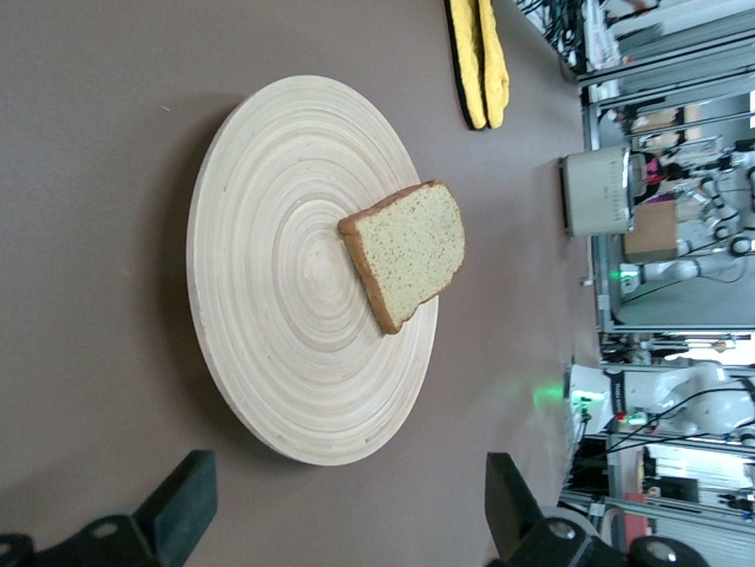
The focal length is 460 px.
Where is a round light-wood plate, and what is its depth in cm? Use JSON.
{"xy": [323, 386], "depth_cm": 36.5}
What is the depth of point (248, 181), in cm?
29.9
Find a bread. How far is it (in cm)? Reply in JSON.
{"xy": [405, 242], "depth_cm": 43.6}
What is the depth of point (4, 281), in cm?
20.4
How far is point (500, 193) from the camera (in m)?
0.848
